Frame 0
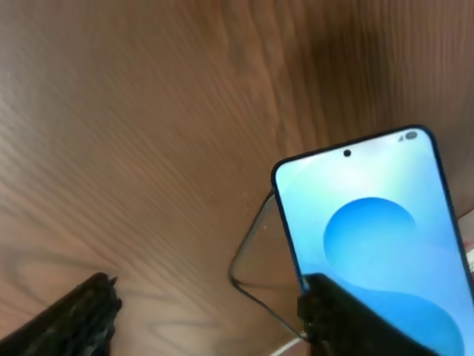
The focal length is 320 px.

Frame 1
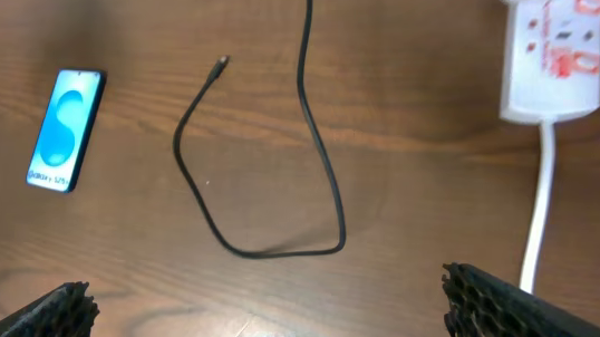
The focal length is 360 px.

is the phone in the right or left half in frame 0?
Right
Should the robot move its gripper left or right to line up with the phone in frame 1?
Left
